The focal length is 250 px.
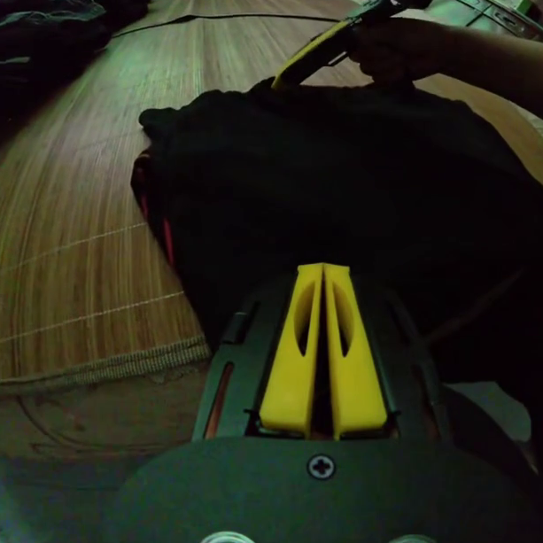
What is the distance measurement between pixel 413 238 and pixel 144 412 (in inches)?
8.94

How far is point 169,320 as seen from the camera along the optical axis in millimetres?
152

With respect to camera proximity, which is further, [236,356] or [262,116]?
[262,116]

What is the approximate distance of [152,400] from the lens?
13.8 cm

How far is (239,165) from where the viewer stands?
0.600 ft

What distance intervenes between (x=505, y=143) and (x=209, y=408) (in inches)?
19.60

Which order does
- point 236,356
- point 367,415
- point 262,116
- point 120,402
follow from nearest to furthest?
point 367,415
point 236,356
point 120,402
point 262,116

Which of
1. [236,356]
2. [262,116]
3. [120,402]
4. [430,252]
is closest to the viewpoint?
[236,356]

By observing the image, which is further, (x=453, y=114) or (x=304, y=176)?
(x=453, y=114)

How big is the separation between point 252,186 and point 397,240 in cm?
11.5

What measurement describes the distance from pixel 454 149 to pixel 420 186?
0.11m

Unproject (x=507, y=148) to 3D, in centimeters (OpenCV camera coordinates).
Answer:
(36.0, -20.1, 24.6)

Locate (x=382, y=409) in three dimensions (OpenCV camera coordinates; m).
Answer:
(0.030, 0.039, 0.059)

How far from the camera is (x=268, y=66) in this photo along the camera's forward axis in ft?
0.96

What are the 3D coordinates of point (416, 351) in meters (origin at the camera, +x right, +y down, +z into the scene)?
(0.048, 0.027, 0.071)

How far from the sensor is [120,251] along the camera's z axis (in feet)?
0.56

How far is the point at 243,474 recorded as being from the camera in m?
0.04

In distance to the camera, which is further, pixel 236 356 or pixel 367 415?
pixel 236 356

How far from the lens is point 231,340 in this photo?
0.277ft

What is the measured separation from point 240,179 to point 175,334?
115 millimetres

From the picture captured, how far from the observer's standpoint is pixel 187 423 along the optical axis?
0.14 m

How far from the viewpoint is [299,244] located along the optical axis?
16.4 cm

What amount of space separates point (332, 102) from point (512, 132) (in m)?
0.48
